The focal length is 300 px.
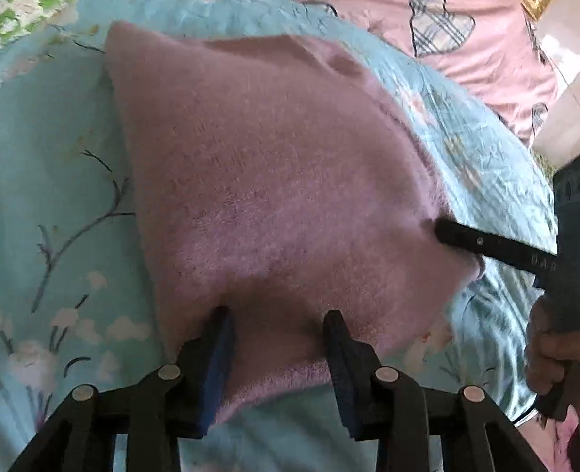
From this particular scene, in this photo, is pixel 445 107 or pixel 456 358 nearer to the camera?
pixel 456 358

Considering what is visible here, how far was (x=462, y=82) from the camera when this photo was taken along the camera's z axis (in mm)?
589

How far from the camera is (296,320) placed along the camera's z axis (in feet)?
0.380

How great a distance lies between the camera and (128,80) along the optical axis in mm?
127

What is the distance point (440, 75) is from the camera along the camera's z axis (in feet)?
1.778

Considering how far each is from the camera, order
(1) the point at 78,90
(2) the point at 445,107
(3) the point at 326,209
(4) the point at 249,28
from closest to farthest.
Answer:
(3) the point at 326,209
(1) the point at 78,90
(4) the point at 249,28
(2) the point at 445,107

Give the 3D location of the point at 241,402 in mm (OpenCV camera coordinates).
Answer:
(-17, 61, 96)

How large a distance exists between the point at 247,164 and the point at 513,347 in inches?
10.18

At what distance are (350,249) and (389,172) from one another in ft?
0.193

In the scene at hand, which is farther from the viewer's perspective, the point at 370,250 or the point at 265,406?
the point at 370,250

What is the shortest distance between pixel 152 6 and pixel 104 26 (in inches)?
3.29

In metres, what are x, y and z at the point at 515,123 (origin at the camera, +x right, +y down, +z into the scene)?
(0.669, -0.330, 0.651)

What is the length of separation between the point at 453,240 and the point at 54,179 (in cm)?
24.6

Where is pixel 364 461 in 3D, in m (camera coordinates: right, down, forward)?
(0.036, 0.105, 0.108)

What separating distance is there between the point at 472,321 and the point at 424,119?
0.334 m

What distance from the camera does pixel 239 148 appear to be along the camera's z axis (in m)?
0.120

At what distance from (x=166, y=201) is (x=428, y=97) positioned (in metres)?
0.520

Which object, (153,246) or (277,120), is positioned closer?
(153,246)

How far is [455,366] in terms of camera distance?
166 millimetres

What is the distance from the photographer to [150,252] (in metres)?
0.103

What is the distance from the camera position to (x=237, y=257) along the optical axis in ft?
0.364

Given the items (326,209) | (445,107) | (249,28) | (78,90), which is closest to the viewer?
(326,209)

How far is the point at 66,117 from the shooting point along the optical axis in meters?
0.142
